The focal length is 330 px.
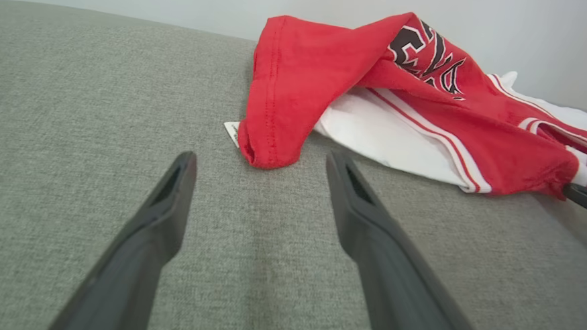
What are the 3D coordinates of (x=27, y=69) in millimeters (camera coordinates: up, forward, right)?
(65, 200, -185)

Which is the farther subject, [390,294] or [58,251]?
[58,251]

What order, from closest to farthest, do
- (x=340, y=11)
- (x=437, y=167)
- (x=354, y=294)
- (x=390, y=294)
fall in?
(x=390, y=294), (x=354, y=294), (x=437, y=167), (x=340, y=11)

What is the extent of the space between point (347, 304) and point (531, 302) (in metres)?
0.103

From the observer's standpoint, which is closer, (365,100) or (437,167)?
(437,167)

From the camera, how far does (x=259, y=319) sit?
0.450 ft

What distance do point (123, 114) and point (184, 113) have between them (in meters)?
0.038

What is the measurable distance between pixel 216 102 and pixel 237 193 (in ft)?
0.269

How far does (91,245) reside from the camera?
0.134m

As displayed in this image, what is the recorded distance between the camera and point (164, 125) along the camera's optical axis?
19.3 centimetres

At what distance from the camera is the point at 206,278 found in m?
0.141

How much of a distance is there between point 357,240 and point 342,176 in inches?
0.71

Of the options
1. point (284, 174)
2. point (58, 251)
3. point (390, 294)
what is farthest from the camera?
point (284, 174)

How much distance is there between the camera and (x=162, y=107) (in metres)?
0.205

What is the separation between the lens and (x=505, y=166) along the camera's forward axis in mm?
234

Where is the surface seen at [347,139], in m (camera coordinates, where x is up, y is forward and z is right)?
(0.017, 0.219, 0.034)

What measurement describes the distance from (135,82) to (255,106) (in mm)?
92

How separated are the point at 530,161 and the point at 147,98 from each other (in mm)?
261

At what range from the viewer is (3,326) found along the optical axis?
108mm

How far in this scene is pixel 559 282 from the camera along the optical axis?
197 millimetres

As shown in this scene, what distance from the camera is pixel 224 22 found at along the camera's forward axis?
0.480 metres

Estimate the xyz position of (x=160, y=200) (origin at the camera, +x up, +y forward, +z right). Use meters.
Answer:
(-0.009, 0.083, -0.035)
